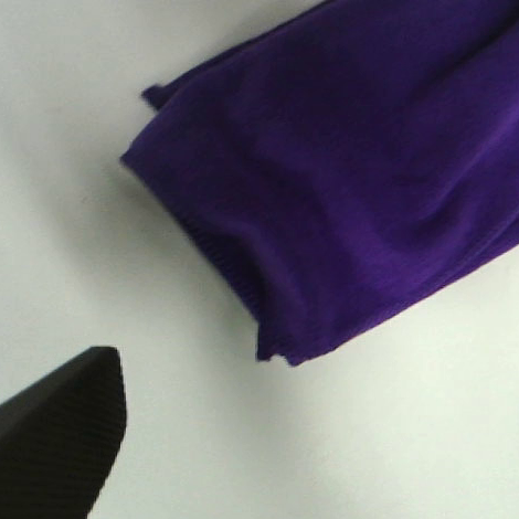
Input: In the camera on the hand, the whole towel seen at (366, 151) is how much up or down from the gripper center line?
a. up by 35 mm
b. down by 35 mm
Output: a.
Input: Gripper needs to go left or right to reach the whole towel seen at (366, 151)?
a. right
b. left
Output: a.
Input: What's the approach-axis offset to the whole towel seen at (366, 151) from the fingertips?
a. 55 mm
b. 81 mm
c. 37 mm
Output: b.
